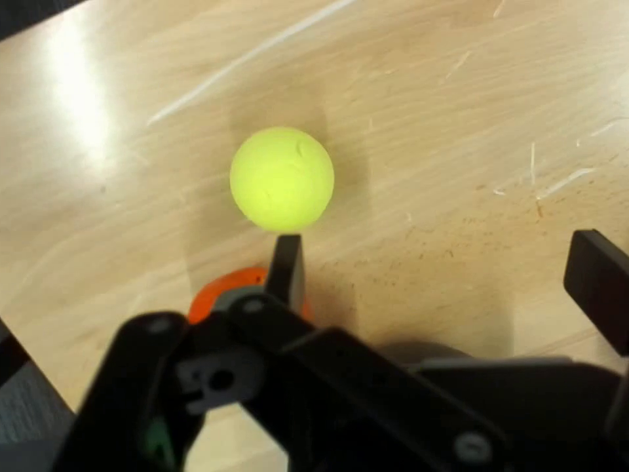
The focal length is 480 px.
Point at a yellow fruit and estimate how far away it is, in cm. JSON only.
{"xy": [282, 178], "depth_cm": 25.5}
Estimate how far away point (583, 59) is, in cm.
29.6
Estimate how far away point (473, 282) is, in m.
0.331
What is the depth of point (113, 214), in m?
0.321
